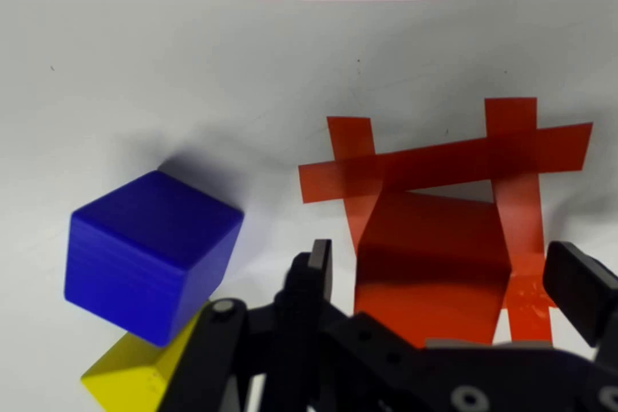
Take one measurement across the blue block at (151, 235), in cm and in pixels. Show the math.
Actual size ≈ 6.8 cm
Endpoints: (110, 321), (178, 181)
Size in pixels = √((178 − 110)² + (321 − 181)²) = 156 px
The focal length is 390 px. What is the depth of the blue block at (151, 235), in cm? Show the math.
Depth = focal length × actual size ÷ size in pixels = 390 × 6.8 ÷ 156 = 17.0 cm
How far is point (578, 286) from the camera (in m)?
0.134
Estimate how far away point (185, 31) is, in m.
0.162
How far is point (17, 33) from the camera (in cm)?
17.7
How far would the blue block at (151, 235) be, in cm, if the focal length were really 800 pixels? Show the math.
Depth = focal length × actual size ÷ size in pixels = 800 × 6.8 ÷ 156 = 34.9 cm
